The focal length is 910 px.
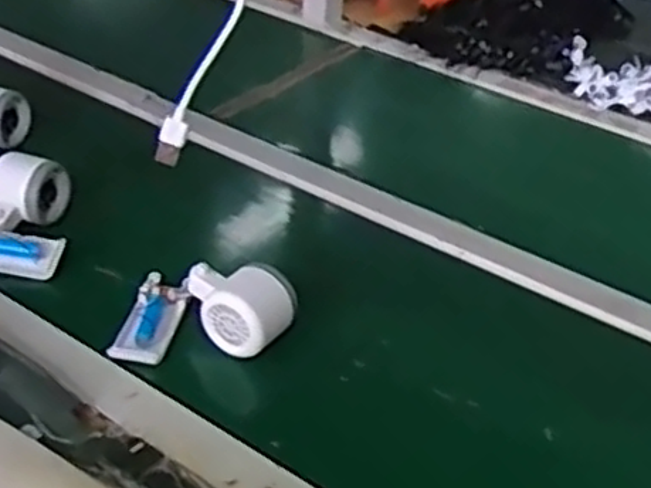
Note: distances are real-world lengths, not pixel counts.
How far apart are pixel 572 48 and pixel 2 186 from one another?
75.4cm

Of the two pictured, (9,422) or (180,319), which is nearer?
(9,422)

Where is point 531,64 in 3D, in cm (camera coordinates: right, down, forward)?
(26.2, -22.9, 116.1)

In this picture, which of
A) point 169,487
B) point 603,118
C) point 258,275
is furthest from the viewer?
point 603,118

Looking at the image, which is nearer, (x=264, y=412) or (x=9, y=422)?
(x=9, y=422)

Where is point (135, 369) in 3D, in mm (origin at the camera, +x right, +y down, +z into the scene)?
(-144, 95, 685)

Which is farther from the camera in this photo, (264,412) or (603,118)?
(603,118)

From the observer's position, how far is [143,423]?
638 millimetres

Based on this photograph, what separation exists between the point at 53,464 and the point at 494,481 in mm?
373

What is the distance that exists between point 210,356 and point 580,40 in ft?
2.451

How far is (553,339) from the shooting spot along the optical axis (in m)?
0.744

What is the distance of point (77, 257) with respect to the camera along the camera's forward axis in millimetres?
772

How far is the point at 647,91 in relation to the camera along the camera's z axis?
108.4 centimetres

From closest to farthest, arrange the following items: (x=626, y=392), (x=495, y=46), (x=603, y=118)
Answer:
1. (x=626, y=392)
2. (x=603, y=118)
3. (x=495, y=46)

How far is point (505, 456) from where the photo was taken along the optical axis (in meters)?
0.763

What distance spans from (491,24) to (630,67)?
19.2cm

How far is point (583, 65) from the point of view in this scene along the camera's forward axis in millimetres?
1156

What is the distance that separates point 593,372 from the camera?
2.472 ft

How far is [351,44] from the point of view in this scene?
1.205m

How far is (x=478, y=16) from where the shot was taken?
1.236 metres

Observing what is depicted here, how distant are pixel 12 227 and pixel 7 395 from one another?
19.6 cm

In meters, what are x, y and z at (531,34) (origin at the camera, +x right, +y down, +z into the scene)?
(0.274, -0.279, 1.213)

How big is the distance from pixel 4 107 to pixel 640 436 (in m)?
0.674
